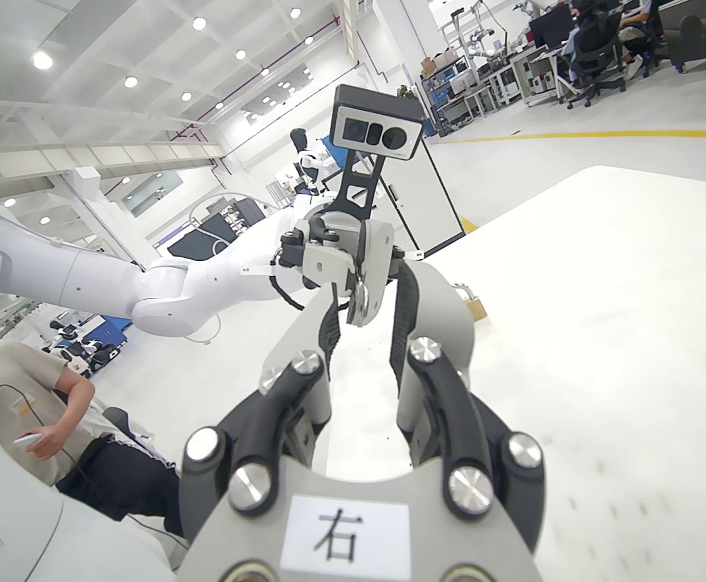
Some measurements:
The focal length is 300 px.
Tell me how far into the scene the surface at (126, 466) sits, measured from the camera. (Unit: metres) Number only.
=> 0.92
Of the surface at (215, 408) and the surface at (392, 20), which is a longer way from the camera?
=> surface at (392, 20)
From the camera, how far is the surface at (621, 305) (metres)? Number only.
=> 0.30
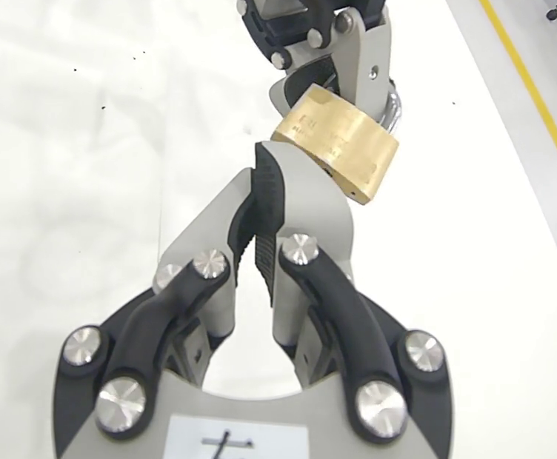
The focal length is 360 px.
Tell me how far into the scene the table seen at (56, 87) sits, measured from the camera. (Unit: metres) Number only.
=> 0.27
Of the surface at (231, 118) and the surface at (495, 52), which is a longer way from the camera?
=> surface at (495, 52)
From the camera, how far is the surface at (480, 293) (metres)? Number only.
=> 0.37
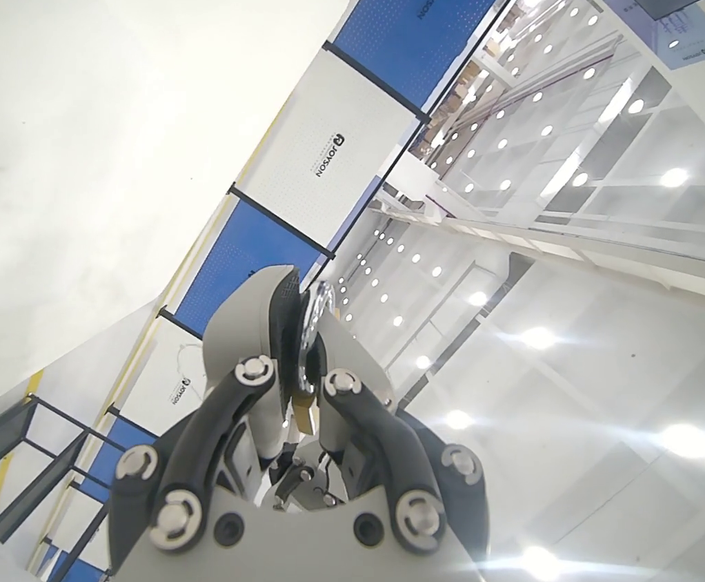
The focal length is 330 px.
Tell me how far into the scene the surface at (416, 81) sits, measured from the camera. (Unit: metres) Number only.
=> 2.80
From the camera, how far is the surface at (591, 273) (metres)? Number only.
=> 6.69
